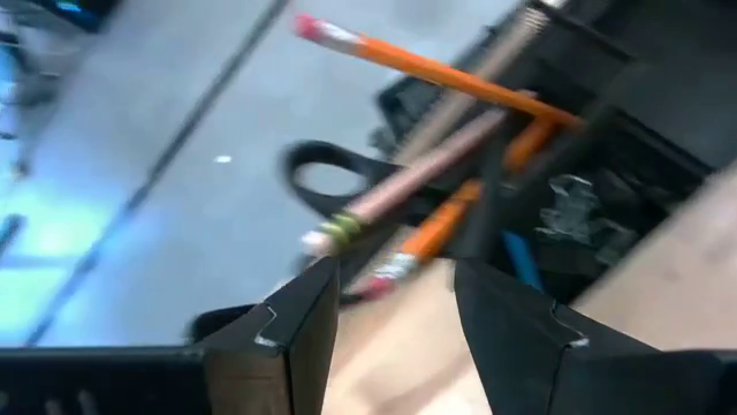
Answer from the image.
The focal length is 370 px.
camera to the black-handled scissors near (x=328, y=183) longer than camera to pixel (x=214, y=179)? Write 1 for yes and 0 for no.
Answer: 0
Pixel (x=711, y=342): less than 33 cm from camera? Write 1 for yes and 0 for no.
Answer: 1
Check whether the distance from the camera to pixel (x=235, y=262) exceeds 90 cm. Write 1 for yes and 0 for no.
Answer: 1
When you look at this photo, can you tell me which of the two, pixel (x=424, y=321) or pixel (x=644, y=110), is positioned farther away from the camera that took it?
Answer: pixel (x=424, y=321)
